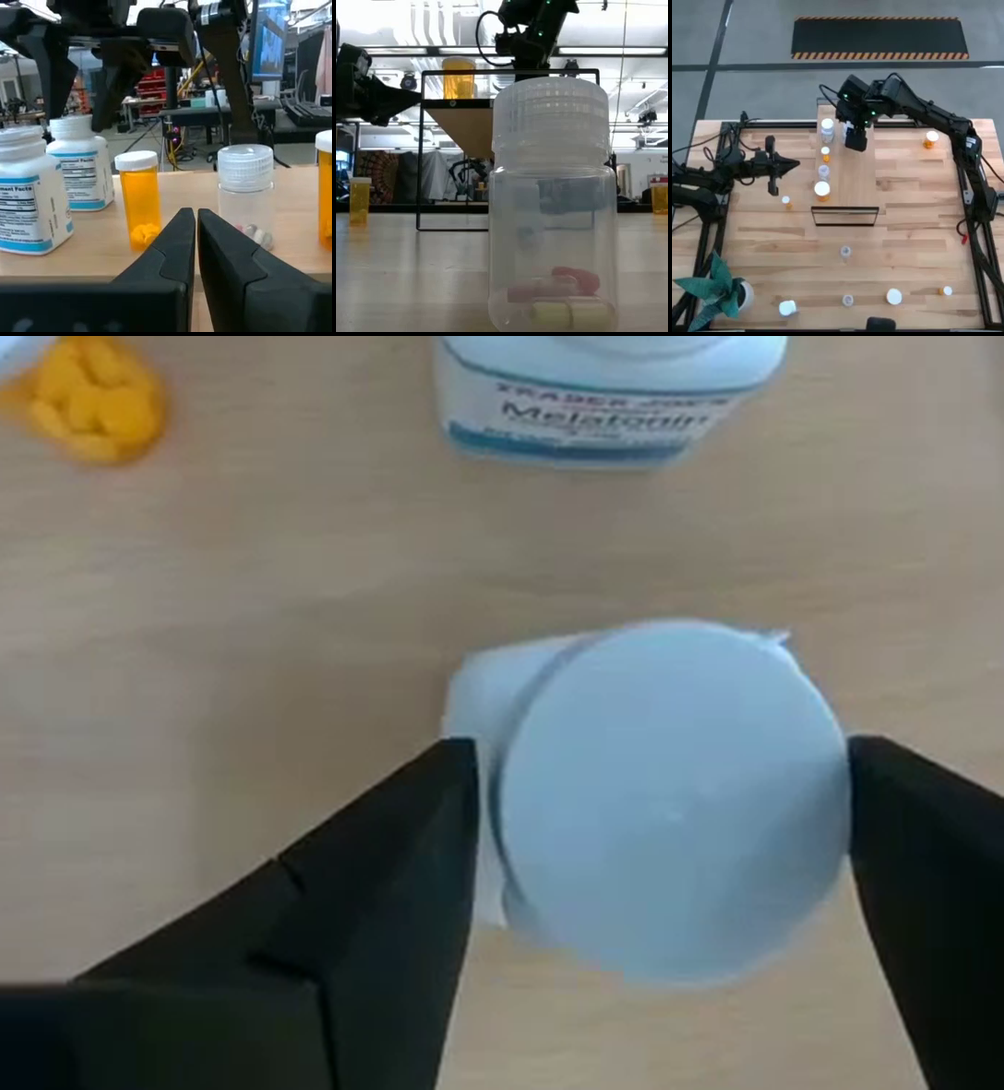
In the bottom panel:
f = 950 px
Do you know how far the fingertips are from the white bottle @ x=663, y=804 (centimeters)? No need to be exact.
1 cm.
